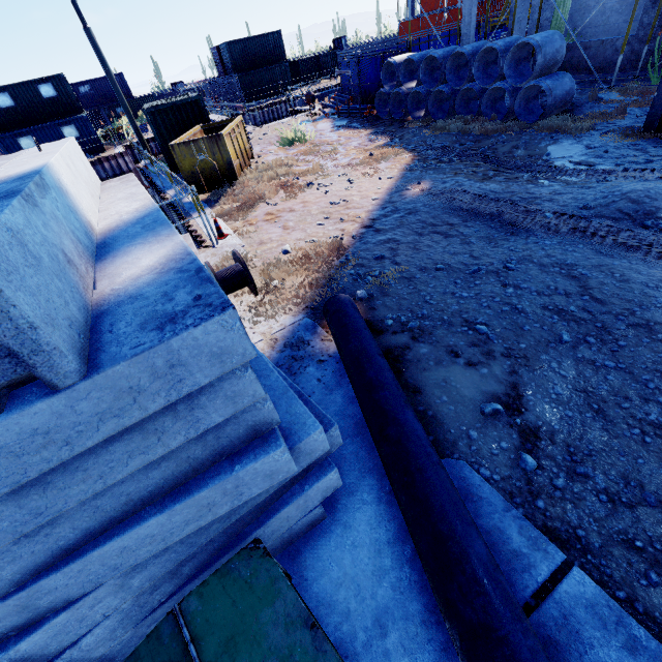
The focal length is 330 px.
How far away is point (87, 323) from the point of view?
149 centimetres

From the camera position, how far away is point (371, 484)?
123 inches

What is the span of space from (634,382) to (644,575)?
5.85 ft

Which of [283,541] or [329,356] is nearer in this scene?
[283,541]

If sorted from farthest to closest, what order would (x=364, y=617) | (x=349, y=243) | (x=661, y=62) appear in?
1. (x=661, y=62)
2. (x=349, y=243)
3. (x=364, y=617)

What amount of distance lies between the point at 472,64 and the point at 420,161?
190 inches

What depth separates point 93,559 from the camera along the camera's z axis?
1664 millimetres

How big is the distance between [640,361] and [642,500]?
150cm

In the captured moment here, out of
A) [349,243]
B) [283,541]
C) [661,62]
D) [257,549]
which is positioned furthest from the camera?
[661,62]

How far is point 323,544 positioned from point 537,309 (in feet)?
12.4

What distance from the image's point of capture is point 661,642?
6.85 ft

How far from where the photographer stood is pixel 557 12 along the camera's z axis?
12.6 m

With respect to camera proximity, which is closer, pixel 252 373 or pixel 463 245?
pixel 252 373

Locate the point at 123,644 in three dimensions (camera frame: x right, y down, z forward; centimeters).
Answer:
(-135, 204, 215)

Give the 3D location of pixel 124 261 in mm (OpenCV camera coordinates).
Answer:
(-1255, -425, 2014)

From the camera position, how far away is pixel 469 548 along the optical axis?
221 cm

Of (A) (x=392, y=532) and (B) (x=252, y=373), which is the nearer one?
(B) (x=252, y=373)

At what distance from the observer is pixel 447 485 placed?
2576 mm

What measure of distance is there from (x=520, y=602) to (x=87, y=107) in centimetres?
5419

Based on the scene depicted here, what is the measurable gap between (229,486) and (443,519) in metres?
1.54

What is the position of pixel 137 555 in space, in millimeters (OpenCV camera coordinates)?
(-1057, 1227, 1805)

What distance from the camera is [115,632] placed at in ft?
6.70

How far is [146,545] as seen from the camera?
1.79m
